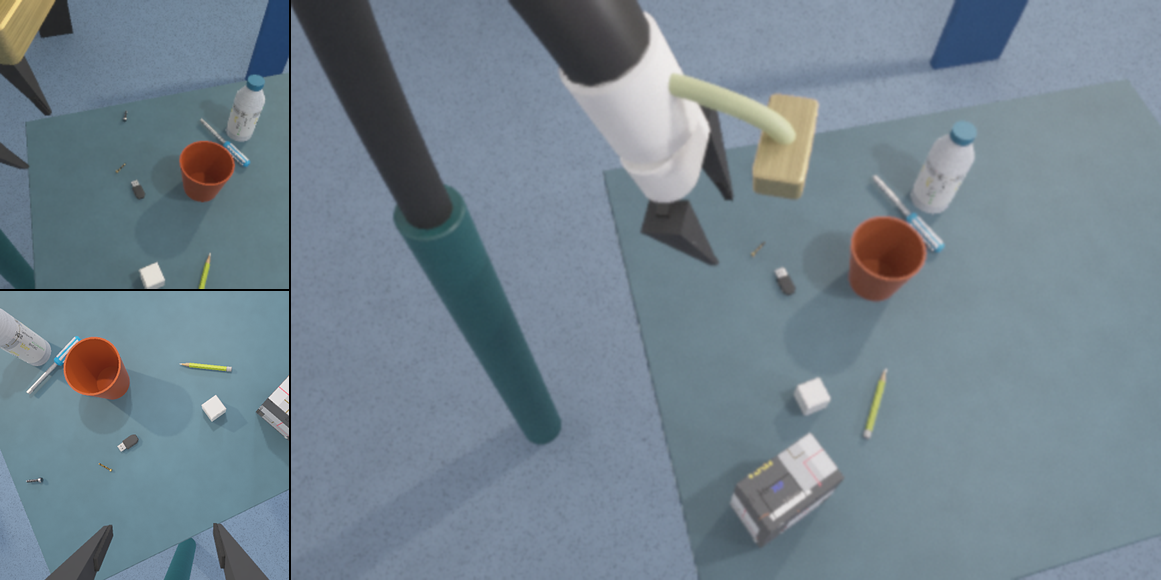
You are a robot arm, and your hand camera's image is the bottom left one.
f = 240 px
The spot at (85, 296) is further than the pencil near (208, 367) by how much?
8.9 centimeters
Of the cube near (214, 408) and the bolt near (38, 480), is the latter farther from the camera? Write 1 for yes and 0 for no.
1
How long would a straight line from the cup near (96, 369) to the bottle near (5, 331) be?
13.7 centimeters
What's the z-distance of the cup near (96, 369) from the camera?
46.0 centimeters
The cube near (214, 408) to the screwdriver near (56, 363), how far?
30.2 centimeters
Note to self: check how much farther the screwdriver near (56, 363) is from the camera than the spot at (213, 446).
8.3 centimeters
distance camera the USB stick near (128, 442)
43.9 centimeters
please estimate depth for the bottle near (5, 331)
41.5 centimeters
